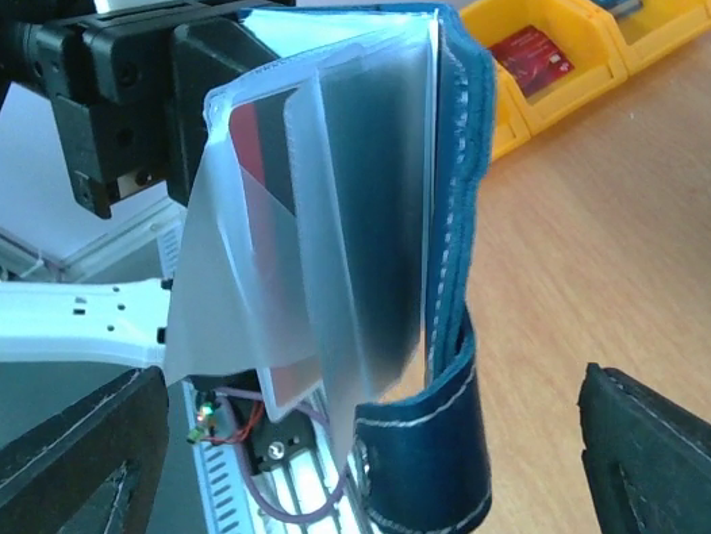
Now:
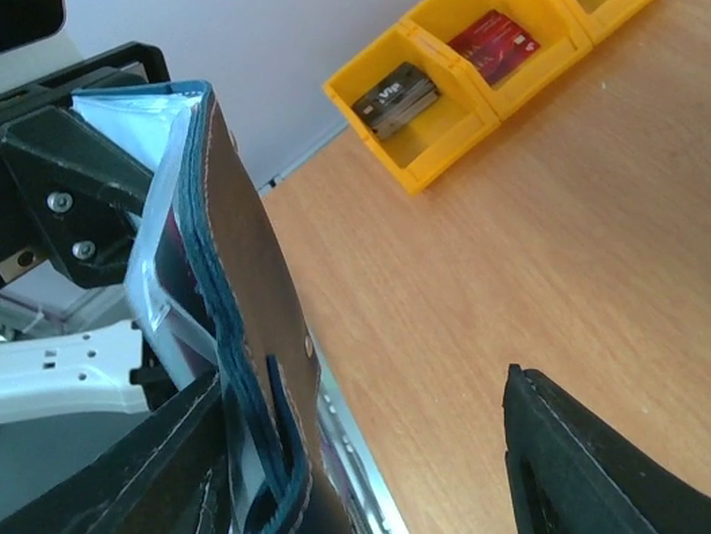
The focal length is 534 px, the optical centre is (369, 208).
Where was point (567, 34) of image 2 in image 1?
[605, 61]
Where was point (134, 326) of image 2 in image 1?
[164, 285]
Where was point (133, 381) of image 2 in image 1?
[160, 340]
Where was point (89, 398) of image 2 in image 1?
[114, 349]
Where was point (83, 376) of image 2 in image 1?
[111, 327]
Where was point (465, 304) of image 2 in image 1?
[478, 306]
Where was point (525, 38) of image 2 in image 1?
[560, 58]
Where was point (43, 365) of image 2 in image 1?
[73, 311]
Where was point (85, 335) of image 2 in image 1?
[115, 288]
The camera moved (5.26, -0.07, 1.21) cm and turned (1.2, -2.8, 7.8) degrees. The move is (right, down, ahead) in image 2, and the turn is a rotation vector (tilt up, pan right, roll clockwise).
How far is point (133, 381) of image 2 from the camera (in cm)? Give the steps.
Same point in image 1: (160, 340)
Lens distortion: small
With the camera's turn undone = (160, 340) rotated by (-1.2, 2.8, -7.8) degrees = (209, 375)
Shift in x = 209 - 133 = 76 px
Pixels from centre = 209 - 369 = -160 px
Depth = (focal length · move right - pixels from centre · move ahead) / shift = (534 · 5.26 - (-160) · 1.21) / 76 = (2808.84 - (-193.6)) / 76 = 3002.44 / 76 = 39.5 cm
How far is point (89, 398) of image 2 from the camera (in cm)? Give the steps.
Same point in image 1: (114, 349)
Lens distortion: small
With the camera's turn undone = (114, 349) rotated by (-1.2, 2.8, -7.8) degrees = (165, 389)
Shift in x = 165 - 89 = 76 px
Pixels from centre = 165 - 369 = -204 px
Depth = (focal length · move right - pixels from centre · move ahead) / shift = (534 · 5.26 - (-204) · 1.21) / 76 = (2808.84 - (-246.84)) / 76 = 3055.68 / 76 = 40.2 cm
